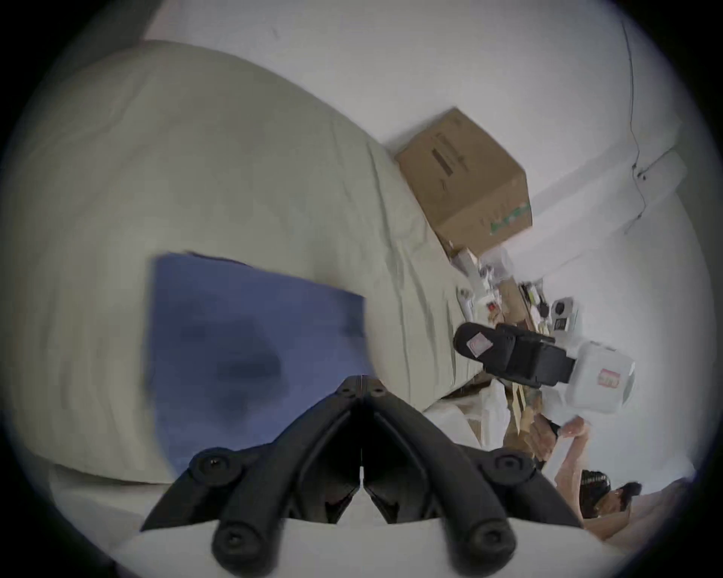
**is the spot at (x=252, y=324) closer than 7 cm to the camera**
No.

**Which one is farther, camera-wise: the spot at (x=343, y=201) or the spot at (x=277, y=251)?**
The spot at (x=343, y=201).

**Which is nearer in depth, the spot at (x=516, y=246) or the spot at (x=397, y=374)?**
The spot at (x=397, y=374).

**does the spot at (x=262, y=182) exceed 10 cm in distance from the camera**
Yes.

